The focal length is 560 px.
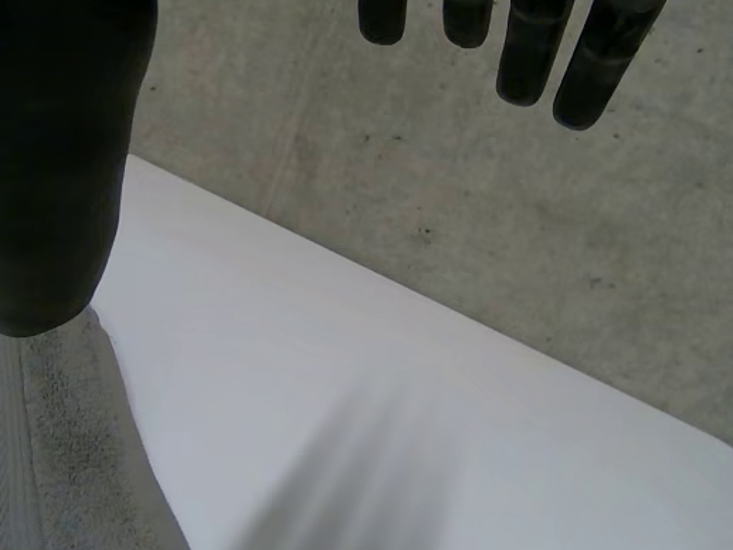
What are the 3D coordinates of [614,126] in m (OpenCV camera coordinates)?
(0.266, -0.159, 0.592)

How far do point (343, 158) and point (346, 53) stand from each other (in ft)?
0.411

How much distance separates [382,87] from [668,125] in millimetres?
314

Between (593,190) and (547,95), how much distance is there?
0.116m

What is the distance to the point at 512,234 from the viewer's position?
657 mm

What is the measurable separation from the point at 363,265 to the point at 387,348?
17.7cm

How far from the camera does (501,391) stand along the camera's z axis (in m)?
0.568

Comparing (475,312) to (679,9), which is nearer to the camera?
(679,9)

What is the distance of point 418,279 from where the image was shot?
27.90 inches

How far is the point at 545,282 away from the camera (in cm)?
66.2

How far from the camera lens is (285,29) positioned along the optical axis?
669mm

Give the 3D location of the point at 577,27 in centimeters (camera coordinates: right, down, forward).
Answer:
(22.3, -26.1, 57.5)

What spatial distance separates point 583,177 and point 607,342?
19.6 centimetres

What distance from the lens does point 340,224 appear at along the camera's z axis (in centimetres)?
72.0

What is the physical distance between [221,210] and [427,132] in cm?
28.1

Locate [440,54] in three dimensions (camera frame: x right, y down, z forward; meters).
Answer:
(0.084, -0.251, 0.624)

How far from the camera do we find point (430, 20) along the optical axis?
2.021 feet

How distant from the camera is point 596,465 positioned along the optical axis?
510mm

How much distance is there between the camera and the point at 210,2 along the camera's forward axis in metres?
0.687
